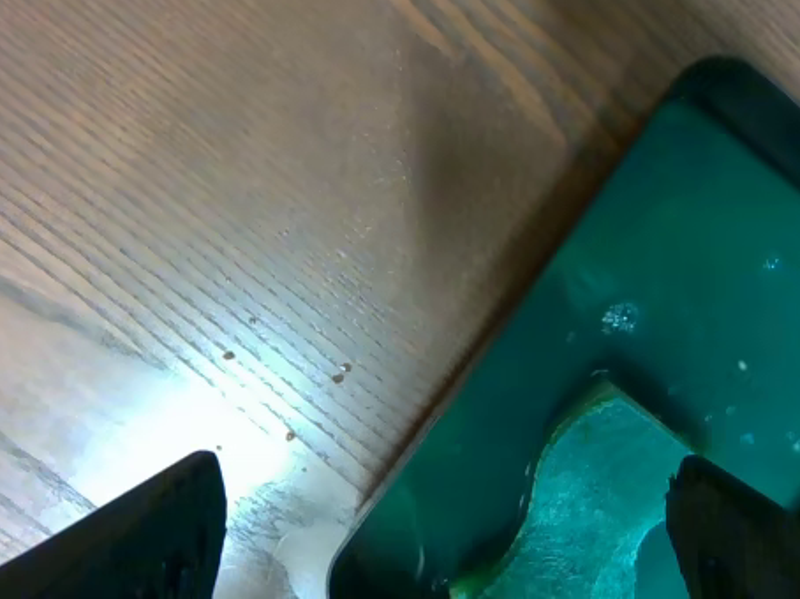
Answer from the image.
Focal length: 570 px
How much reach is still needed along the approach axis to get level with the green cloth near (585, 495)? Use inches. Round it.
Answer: 4
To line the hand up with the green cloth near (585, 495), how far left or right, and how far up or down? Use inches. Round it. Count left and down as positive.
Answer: (-2, 4)
